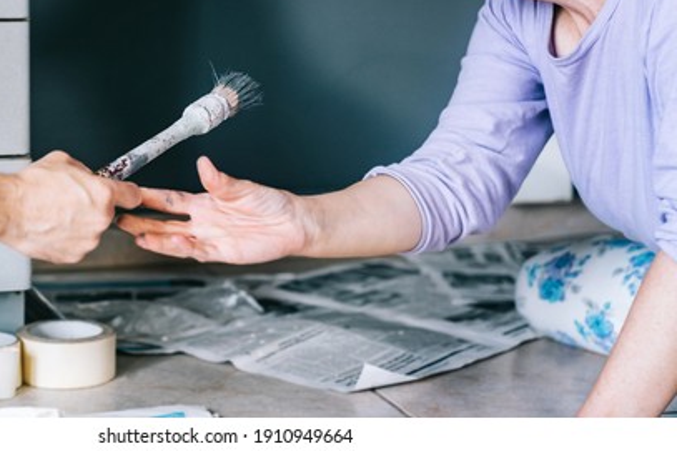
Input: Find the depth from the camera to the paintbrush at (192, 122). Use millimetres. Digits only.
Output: 1977
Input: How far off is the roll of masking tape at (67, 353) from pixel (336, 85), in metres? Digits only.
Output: 0.486
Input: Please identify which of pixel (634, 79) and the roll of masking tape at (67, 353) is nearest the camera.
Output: pixel (634, 79)
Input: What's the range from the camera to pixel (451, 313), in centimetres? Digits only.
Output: 247.2
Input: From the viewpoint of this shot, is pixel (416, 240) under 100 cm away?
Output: No.
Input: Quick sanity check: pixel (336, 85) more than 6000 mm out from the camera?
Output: No.
